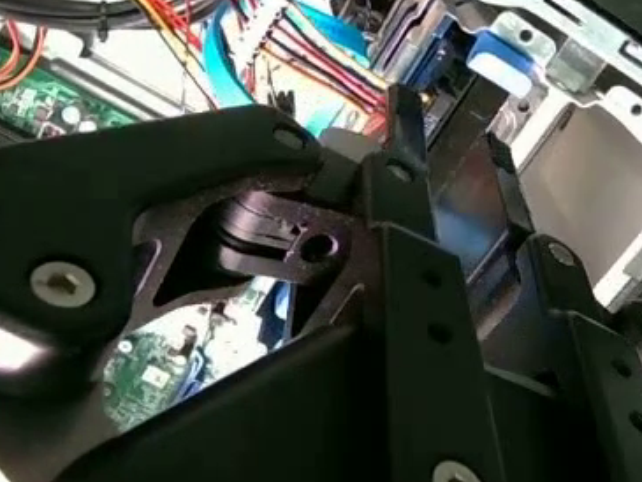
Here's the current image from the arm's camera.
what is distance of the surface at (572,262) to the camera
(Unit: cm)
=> 11.9 cm
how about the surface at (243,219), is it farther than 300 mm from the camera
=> no
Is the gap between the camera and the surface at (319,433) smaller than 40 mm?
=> no
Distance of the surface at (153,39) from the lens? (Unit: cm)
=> 33.4 cm
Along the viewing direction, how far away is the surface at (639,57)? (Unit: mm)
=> 158 mm
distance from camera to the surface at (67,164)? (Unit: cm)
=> 8.5 cm
